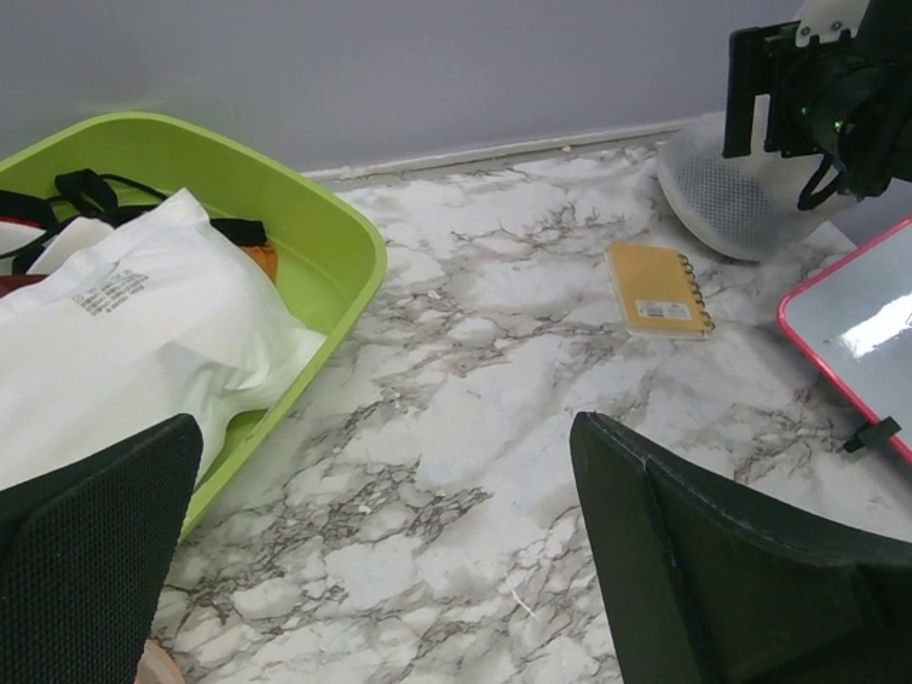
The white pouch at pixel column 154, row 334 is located 26 cm from the end effector's fingertips.
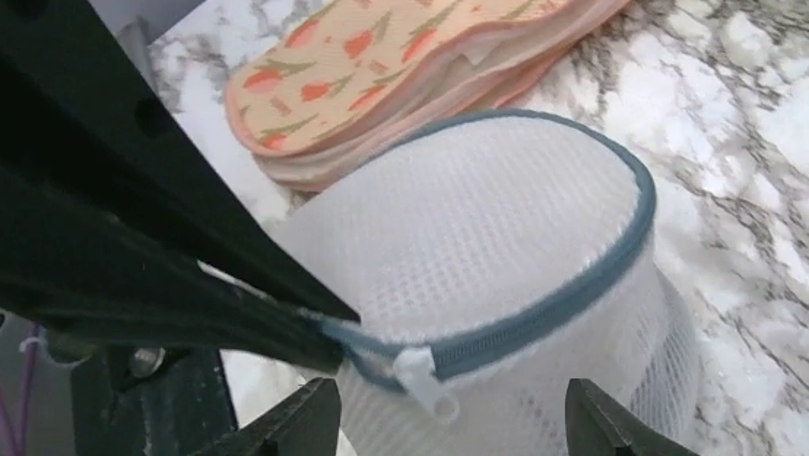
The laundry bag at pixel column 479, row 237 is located 7 cm from the end effector's fingertips.
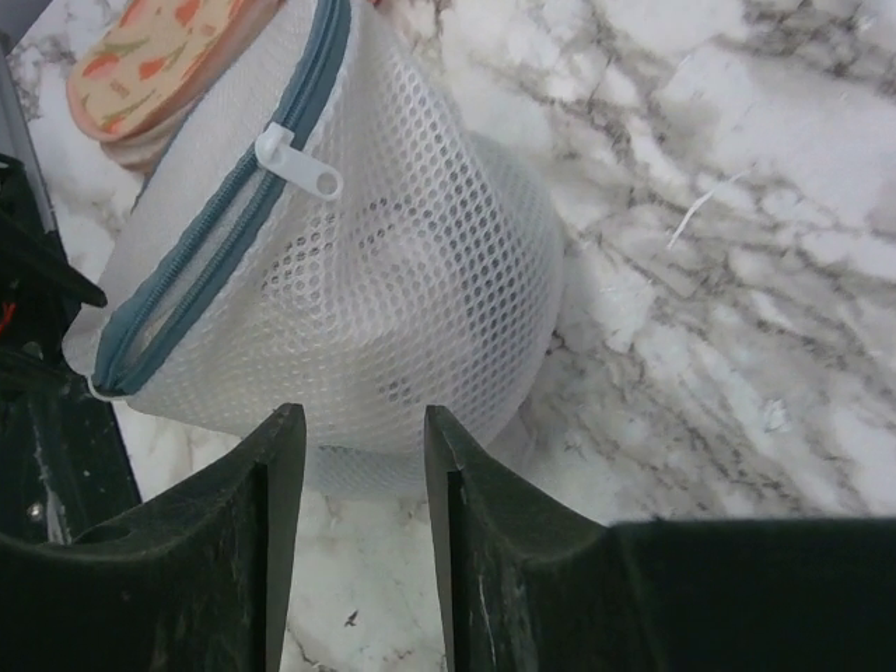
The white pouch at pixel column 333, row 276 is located 3 cm from the end effector's fingertips.
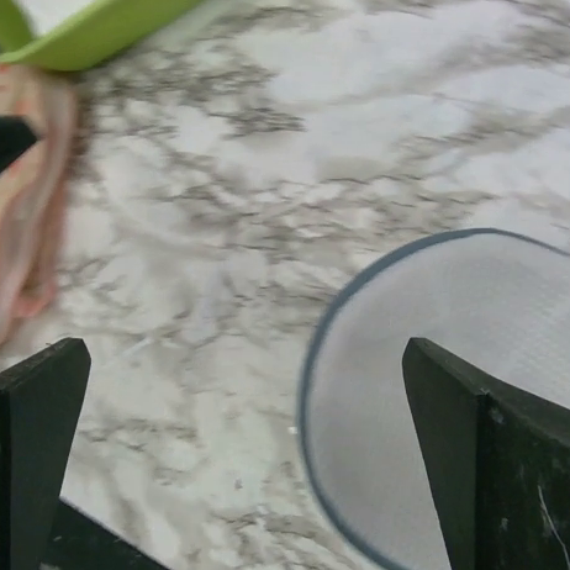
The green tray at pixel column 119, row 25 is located 40 cm from the end effector's fingertips.
